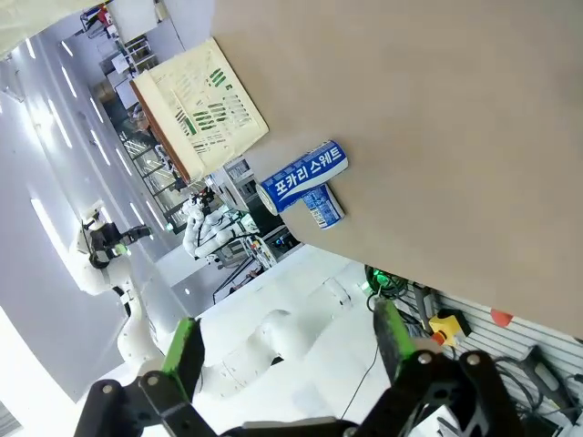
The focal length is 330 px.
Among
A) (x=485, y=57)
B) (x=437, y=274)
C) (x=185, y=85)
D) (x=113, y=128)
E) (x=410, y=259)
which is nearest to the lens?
(x=485, y=57)

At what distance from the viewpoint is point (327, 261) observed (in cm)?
206.5

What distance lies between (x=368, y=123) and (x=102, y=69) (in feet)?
23.542

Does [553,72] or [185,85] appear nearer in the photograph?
[553,72]

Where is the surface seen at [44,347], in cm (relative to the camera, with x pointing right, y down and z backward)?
(-186.0, 92.4, -183.2)

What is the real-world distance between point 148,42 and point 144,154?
2310 millimetres

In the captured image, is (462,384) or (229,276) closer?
(462,384)

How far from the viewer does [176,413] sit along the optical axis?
0.090 metres

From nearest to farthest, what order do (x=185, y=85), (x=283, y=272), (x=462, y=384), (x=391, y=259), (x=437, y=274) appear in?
(x=462, y=384) < (x=437, y=274) < (x=391, y=259) < (x=185, y=85) < (x=283, y=272)

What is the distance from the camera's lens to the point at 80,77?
544.6 centimetres

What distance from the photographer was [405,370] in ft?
0.348

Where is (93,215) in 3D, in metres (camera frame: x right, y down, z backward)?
(-0.526, -0.025, -0.761)

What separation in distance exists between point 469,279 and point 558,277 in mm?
143

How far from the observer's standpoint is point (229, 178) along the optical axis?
3.241 metres

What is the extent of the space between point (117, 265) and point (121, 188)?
6652 millimetres

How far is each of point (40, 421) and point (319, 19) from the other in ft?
9.563

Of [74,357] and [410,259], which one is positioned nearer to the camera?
[410,259]

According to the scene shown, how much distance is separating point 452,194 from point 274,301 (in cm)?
176.0

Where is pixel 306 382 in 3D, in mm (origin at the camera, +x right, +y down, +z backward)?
(107, 1116, -2125)

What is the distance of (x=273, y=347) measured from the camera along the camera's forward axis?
0.848m

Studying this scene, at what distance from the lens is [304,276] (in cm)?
202.4

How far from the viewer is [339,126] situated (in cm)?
44.2

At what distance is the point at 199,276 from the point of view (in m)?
7.513
